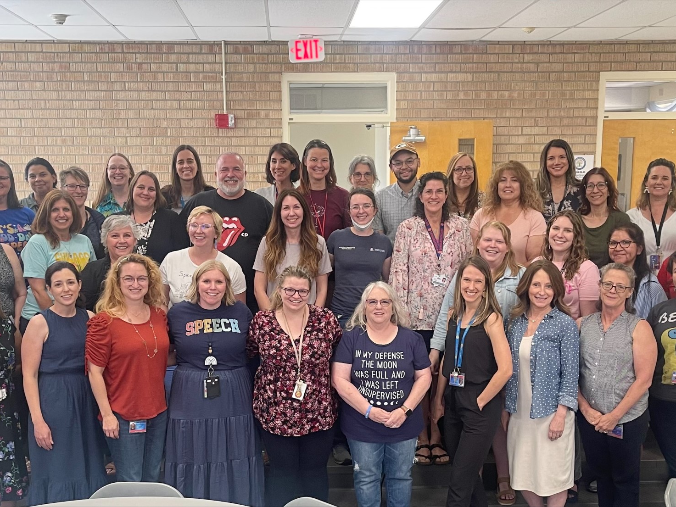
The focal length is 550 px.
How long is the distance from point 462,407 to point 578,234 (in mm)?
1199

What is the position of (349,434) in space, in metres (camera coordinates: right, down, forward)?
(0.05, 0.93, 2.84)

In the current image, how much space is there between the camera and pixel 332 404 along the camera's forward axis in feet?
9.38

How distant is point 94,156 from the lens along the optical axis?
20.5 feet

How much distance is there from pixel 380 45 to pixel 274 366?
15.7 feet

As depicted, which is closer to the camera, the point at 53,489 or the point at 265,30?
the point at 53,489

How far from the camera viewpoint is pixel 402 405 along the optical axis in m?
2.78

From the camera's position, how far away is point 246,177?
259 inches

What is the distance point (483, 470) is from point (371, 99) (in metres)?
4.51

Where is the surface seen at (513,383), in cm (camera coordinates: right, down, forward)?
(92, 68, 297)

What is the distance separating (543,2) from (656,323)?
3205mm

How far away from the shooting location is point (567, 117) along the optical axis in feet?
22.1

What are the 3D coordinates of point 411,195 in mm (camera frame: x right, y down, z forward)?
(496, -395, 3828)

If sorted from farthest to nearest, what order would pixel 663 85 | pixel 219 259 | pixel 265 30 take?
pixel 663 85 > pixel 265 30 > pixel 219 259

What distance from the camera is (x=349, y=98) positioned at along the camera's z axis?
6646 mm

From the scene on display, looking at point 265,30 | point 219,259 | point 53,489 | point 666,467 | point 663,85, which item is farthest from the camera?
point 663,85

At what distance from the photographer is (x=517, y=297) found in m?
3.08

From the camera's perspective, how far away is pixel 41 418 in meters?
2.61

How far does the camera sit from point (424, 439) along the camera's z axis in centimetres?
357

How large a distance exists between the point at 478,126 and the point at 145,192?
4373 mm

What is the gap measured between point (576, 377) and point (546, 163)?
67.1 inches

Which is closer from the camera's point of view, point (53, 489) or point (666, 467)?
point (53, 489)

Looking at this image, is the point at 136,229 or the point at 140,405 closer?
the point at 140,405
